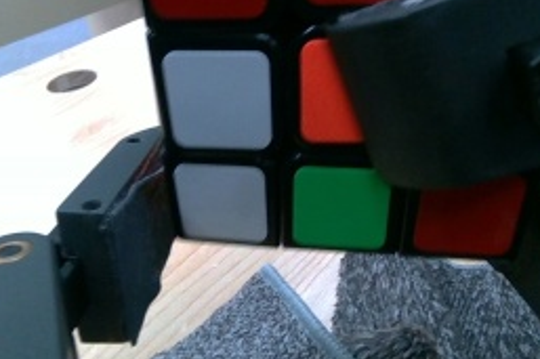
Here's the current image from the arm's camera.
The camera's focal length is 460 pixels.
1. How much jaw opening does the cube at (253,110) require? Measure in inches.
0.7
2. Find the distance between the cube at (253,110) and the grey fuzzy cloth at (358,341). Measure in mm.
157
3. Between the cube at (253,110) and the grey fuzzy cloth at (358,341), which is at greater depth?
grey fuzzy cloth
